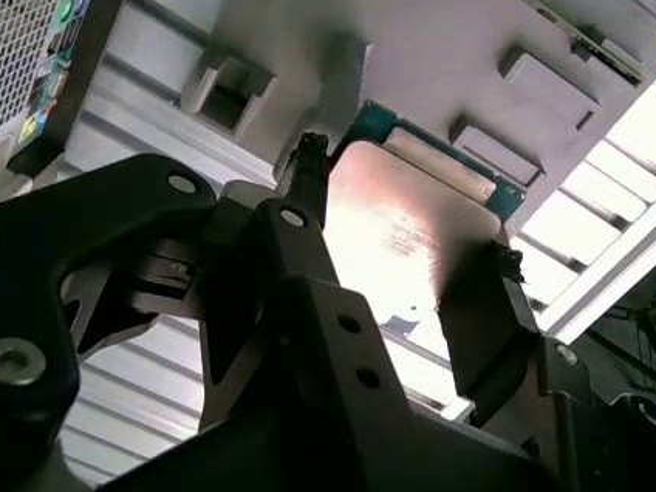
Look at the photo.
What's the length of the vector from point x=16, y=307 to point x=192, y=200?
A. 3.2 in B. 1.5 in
B
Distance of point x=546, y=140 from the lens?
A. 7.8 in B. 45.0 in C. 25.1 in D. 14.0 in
D
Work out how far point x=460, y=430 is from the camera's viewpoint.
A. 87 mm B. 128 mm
A
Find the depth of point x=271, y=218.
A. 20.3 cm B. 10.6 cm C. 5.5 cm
B
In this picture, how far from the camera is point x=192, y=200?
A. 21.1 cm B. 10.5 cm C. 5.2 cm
B
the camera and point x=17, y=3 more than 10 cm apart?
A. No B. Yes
B
